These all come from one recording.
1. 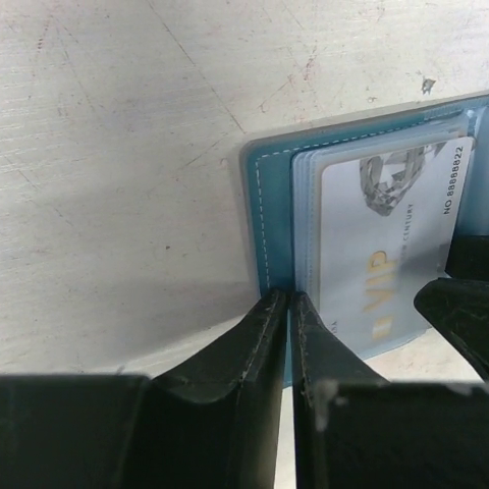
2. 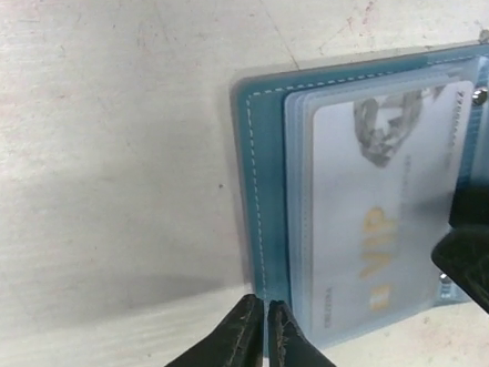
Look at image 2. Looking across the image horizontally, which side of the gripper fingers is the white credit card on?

Right

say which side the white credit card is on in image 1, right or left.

Right

